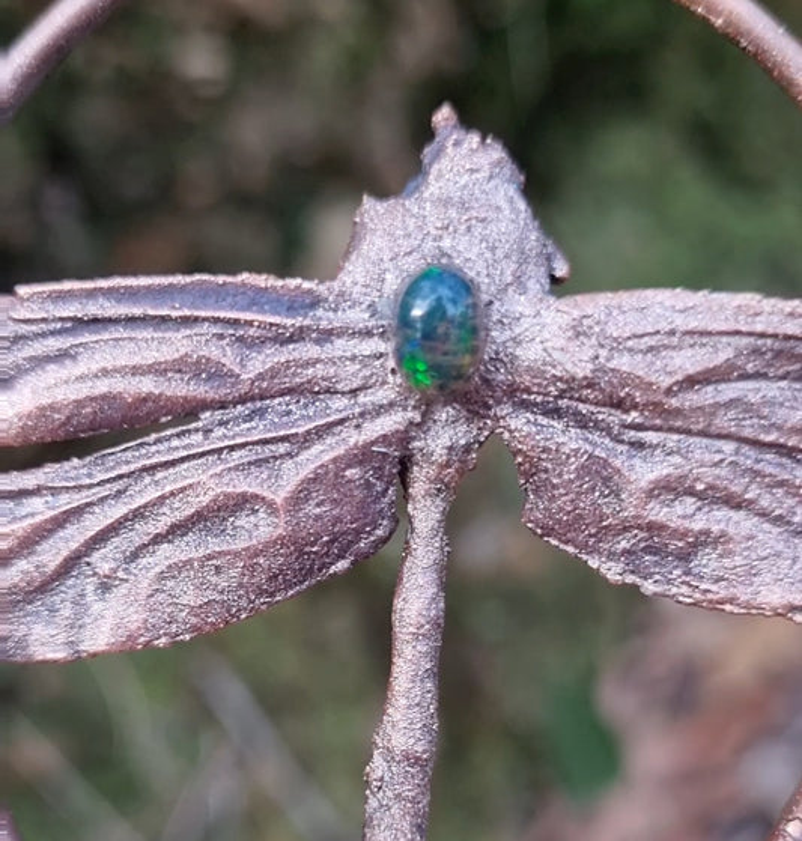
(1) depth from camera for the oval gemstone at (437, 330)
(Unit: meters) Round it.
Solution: It's about 0.10 m away.
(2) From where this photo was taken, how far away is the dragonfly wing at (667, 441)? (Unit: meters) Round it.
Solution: About 0.10 m from the camera.
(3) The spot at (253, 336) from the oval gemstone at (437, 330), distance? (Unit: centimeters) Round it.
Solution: Approximately 1 cm.
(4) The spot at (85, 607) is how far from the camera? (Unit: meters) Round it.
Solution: Maybe 0.10 m.
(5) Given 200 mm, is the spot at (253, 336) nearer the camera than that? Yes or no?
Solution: Yes.
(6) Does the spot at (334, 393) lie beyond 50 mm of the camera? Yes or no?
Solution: Yes.
